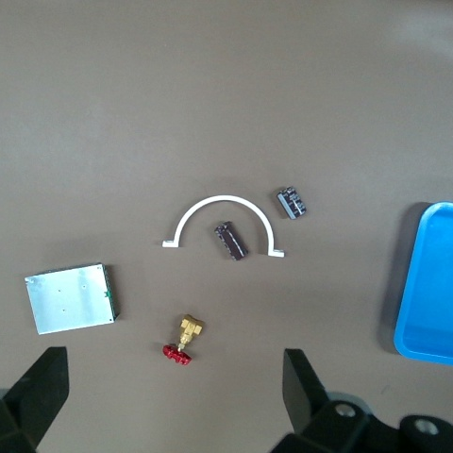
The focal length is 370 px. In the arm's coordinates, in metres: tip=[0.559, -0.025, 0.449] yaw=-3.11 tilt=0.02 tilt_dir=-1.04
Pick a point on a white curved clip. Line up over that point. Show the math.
White curved clip: pixel (173, 244)
Going straight down, the gripper lands at: (195, 248)
Error right in the image ~ -0.036 m
Error up in the image ~ 0.010 m
Image right, in the arm's axes = (cos(yaw), sin(yaw)) = (cos(-3.11), sin(-3.11)) = (-1.000, -0.032)
Image up, in the arm's axes = (-sin(yaw), cos(yaw)) = (0.032, -1.000)
Move = error right * image right + error up * image up = -0.036 * (-1.000, -0.032) + 0.010 * (0.032, -1.000) = (0.036, -0.009) m
New position = tip + move = (0.559, -0.025) + (0.036, -0.009) = (0.595, -0.034) m
Length of the move = sqrt(0.036**2 + (-0.009)**2) = 0.037 m
Lined up to begin with (within 0.02 m)? 0.037 >= 0.02, so no
